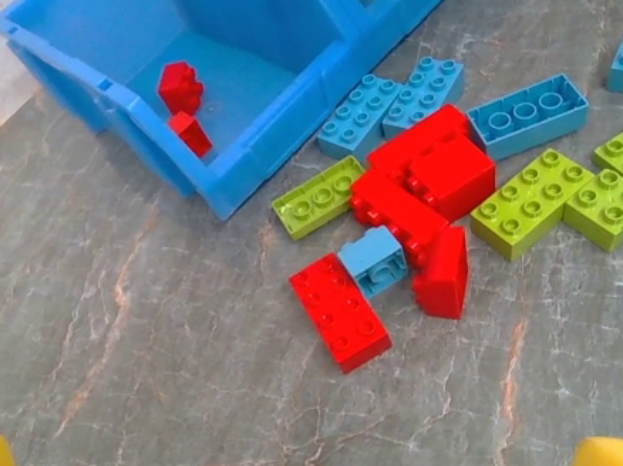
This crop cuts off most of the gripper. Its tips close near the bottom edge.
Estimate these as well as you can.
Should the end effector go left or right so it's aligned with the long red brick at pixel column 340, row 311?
Right
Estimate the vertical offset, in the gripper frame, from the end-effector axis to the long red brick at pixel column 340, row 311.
92 millimetres down
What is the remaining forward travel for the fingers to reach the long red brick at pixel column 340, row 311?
Around 199 millimetres
